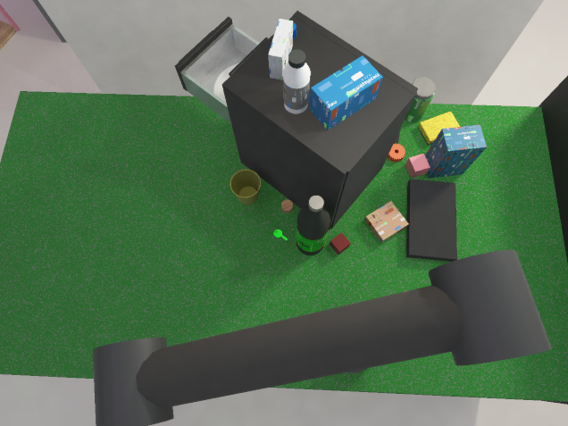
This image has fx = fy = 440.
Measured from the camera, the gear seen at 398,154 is 1238 millimetres away.
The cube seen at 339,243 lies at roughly 1139 millimetres from the camera.
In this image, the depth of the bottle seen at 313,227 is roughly 970 millimetres.
